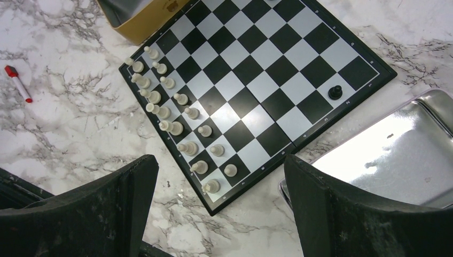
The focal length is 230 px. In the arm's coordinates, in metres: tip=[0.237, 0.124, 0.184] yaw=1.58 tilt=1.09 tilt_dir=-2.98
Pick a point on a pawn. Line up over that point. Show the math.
Pawn: pixel (205, 130)
Where the gripper would land: (259, 167)
Gap right in the image ≈ -0.069 m
Gap up in the image ≈ 0.049 m
Image right, in the arm's axes = (cos(yaw), sin(yaw)) = (cos(1.58), sin(1.58)) = (-0.009, 1.000)
Image up, in the arm's axes = (-sin(yaw), cos(yaw)) = (-1.000, -0.009)
Move = gap right × image right + gap up × image up = -0.069 × (-0.009, 1.000) + 0.049 × (-1.000, -0.009) = (-0.048, -0.069) m
Goal = tip + move = (0.237, 0.124) + (-0.048, -0.069) = (0.189, 0.055) m
Distance to move = √((-0.048)² + (-0.069)²) = 0.084 m
Lined up before moving (within 0.02 m)? 0.084 ≥ 0.02, so no
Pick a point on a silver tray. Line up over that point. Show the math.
Silver tray: pixel (393, 160)
Where the gripper would land: (259, 167)
Gap right in the image ≈ 0.153 m
Gap up in the image ≈ 0.005 m
Image right, in the arm's axes = (cos(yaw), sin(yaw)) = (cos(1.58), sin(1.58)) = (-0.009, 1.000)
Image up, in the arm's axes = (-sin(yaw), cos(yaw)) = (-1.000, -0.009)
Move = gap right × image right + gap up × image up = 0.153 × (-0.009, 1.000) + 0.005 × (-1.000, -0.009) = (-0.006, 0.153) m
Goal = tip + move = (0.237, 0.124) + (-0.006, 0.153) = (0.231, 0.277) m
Distance to move = √((-0.006)² + 0.153²) = 0.153 m
Lined up before moving (within 0.02 m)? 0.153 ≥ 0.02, so no
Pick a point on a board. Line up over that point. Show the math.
Board: pixel (257, 55)
Where the gripper would land: (259, 167)
Gap right in the image ≈ 0.003 m
Gap up in the image ≈ 0.149 m
Image right, in the arm's axes = (cos(yaw), sin(yaw)) = (cos(1.58), sin(1.58)) = (-0.009, 1.000)
Image up, in the arm's axes = (-sin(yaw), cos(yaw)) = (-1.000, -0.009)
Move = gap right × image right + gap up × image up = 0.003 × (-0.009, 1.000) + 0.149 × (-1.000, -0.009) = (-0.149, 0.002) m
Goal = tip + move = (0.237, 0.124) + (-0.149, 0.002) = (0.088, 0.126) m
Distance to move = √((-0.149)² + 0.002²) = 0.149 m
Lined up before moving (within 0.02 m)? 0.149 ≥ 0.02, so no
